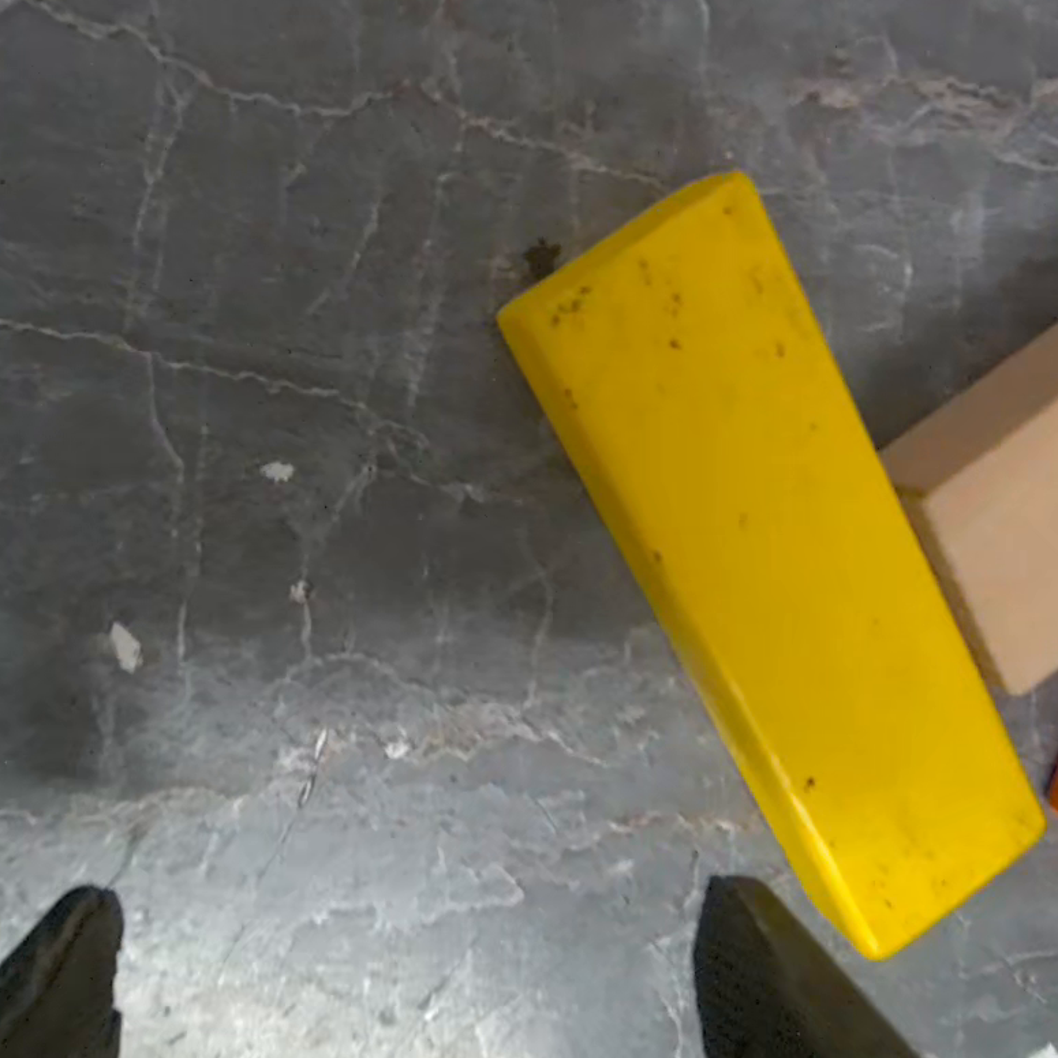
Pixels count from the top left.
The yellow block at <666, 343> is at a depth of 10cm.
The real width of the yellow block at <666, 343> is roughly 3cm.
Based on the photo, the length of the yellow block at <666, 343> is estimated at 9cm.
